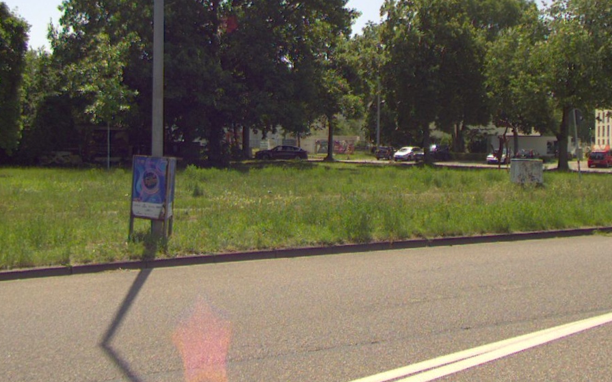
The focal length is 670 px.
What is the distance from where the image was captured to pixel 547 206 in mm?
13961

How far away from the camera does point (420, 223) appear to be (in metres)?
11.9

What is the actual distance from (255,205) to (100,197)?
5240 mm

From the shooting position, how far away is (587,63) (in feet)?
140

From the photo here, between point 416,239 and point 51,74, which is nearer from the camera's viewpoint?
point 416,239

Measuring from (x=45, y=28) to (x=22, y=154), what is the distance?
8.26 m

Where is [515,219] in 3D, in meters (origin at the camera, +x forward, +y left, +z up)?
(13.40, -3.92, -0.48)

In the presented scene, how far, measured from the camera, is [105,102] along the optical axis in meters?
33.4

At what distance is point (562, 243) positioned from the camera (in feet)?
38.0

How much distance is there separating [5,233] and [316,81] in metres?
38.7

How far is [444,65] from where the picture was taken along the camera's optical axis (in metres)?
49.5

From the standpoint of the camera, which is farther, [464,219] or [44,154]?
[44,154]

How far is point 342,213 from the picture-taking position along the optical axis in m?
11.2

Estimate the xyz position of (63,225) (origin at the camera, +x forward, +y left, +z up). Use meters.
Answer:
(9.35, 3.46, -0.48)

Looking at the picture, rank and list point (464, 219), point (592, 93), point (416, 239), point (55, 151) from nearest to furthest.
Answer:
point (416, 239), point (464, 219), point (55, 151), point (592, 93)

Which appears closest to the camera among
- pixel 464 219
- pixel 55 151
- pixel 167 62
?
pixel 464 219

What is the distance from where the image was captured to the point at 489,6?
77.0 meters

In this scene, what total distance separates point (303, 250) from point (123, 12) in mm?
33099

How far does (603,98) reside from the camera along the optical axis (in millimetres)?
45563

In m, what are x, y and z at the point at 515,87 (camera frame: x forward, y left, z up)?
(42.57, -12.68, 6.18)

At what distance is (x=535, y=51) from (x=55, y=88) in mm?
29225

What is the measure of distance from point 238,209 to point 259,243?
2650mm

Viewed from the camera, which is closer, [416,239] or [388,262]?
[388,262]
